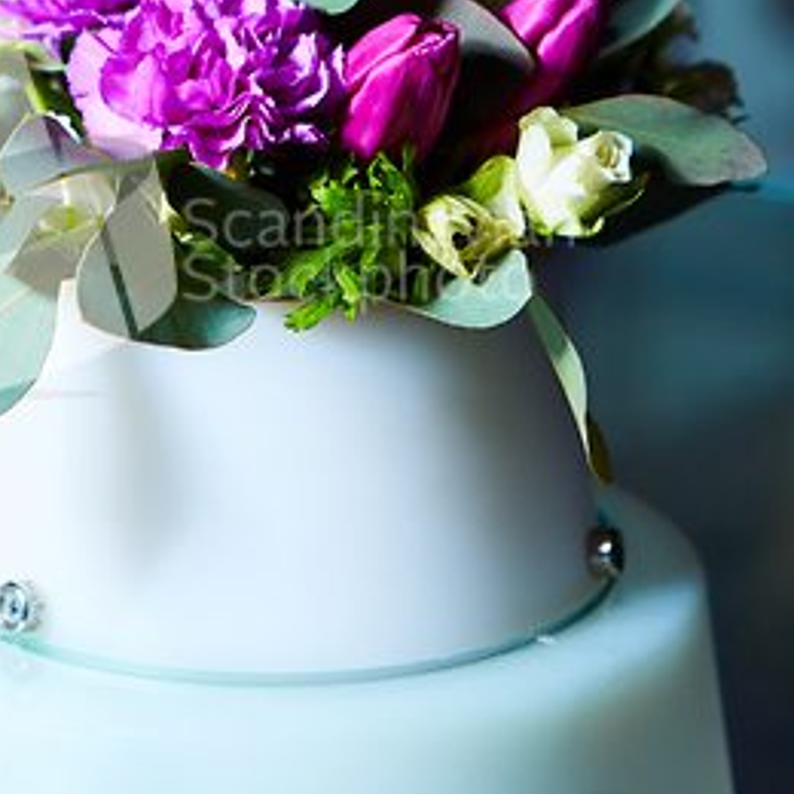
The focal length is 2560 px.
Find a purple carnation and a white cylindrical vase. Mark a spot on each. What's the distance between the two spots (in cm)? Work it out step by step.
Purple carnation: pixel (209, 74), depth ≈ 58.9 cm
White cylindrical vase: pixel (279, 496), depth ≈ 60.5 cm
Offset in the image plane ≈ 10.0 cm
Depth offset = 60.5 - 58.9 = 1.6 cm
Total distance = sqrt(offset in the image plane^2 + depth offset^2) = sqrt(10.0^2 + 1.6^2) = 10.1 cm
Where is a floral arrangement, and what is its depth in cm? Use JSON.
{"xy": [196, 123], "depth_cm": 58.8}
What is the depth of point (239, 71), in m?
0.589
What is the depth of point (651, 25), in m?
0.670
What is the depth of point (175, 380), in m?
0.606
